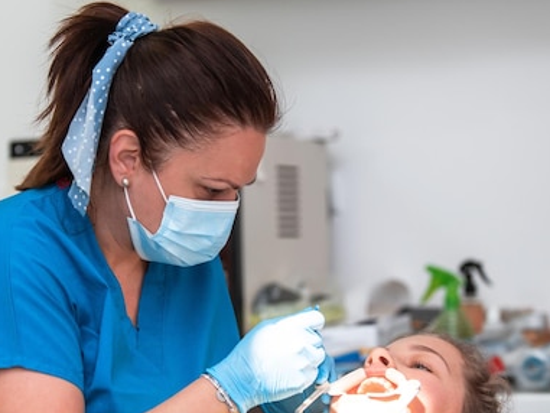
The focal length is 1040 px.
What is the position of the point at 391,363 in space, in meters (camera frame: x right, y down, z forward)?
(0.17, 0.23, 1.52)

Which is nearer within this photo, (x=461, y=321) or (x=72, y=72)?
(x=72, y=72)

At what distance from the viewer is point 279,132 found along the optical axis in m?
2.56

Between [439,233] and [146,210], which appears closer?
[146,210]

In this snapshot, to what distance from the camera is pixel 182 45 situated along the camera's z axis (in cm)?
128

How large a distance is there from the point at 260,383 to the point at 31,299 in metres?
0.28

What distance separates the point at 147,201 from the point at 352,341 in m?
0.95

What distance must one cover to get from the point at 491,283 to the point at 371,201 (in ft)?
1.19

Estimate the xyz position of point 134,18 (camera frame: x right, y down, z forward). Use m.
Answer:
(-0.18, -0.24, 1.35)

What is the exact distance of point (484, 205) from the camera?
103 inches

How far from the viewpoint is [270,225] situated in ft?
7.61

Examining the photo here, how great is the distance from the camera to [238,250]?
2187 mm

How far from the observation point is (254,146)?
130cm

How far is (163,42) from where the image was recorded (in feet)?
4.24

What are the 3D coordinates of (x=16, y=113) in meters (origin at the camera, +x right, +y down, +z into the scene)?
(-0.70, -0.25, 2.83)

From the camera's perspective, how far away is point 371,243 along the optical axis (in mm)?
2679

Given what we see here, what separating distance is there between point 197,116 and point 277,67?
59.0 inches

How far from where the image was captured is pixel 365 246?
2.68 meters

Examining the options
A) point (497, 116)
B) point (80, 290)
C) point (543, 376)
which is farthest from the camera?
point (497, 116)

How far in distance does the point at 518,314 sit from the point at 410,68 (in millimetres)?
667

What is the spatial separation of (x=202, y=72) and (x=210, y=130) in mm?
70

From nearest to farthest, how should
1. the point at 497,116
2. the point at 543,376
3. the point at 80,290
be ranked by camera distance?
the point at 80,290, the point at 543,376, the point at 497,116

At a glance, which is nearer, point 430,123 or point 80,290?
point 80,290
